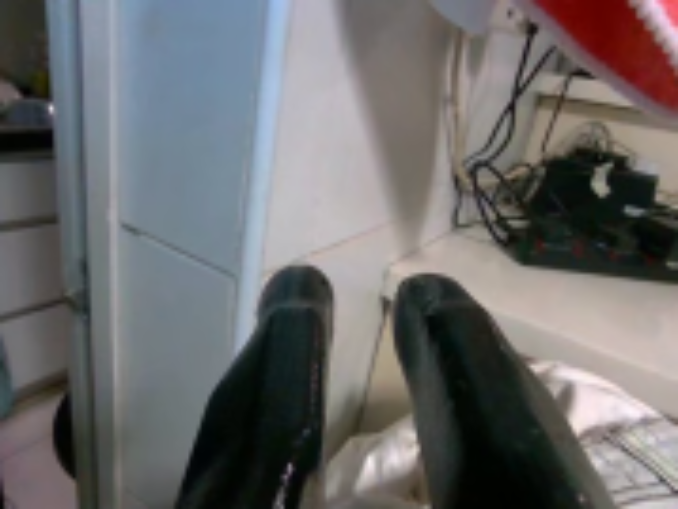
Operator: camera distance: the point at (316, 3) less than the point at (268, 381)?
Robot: no
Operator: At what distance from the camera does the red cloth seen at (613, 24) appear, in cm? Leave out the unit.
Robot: 26.9
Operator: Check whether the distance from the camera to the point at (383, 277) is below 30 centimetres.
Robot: no
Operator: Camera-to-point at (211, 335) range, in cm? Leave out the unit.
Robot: 32.5
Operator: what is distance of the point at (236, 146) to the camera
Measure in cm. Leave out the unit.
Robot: 27.2
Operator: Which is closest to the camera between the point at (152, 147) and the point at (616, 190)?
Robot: point at (152, 147)
